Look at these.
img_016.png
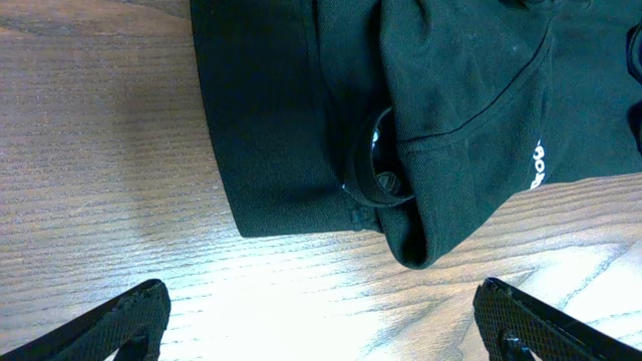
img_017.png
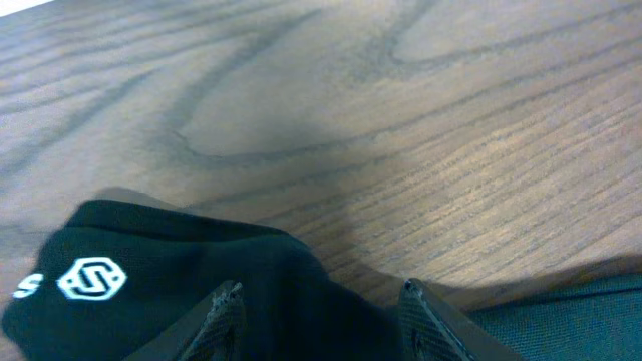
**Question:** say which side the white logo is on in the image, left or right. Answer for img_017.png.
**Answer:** left

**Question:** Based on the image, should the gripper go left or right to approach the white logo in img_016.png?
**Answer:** right

